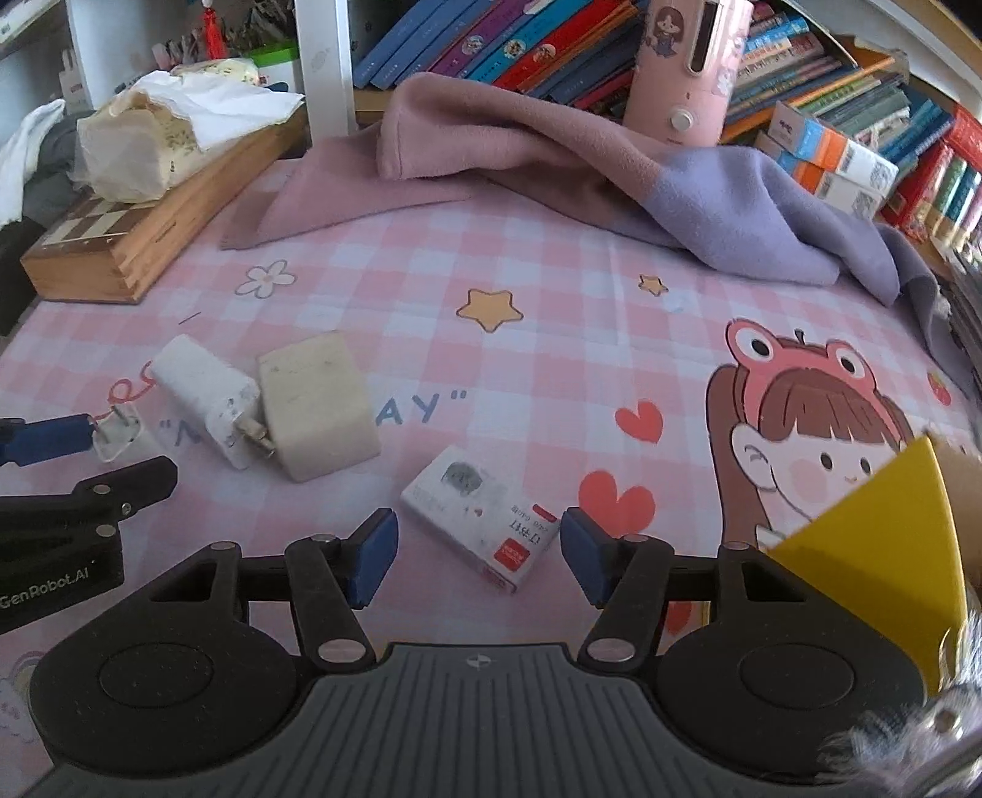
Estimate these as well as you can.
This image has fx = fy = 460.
Question: How wide does the small flat box measure in mm?
Answer: ~30 mm

Question: What is the longest measurement of the small flat box in mm?
Answer: ~55 mm

Question: Which is nearest the camera out of the small flat box and the pink checked table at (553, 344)?
Answer: The small flat box

